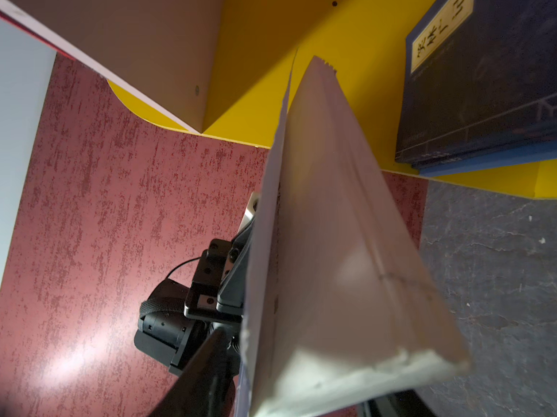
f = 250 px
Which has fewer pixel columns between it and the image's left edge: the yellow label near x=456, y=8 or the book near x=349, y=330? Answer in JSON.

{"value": "the book"}

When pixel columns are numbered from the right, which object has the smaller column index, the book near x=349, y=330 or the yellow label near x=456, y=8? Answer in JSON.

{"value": "the yellow label"}

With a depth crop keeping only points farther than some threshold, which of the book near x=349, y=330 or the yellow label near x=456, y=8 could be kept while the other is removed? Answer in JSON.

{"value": "the yellow label"}

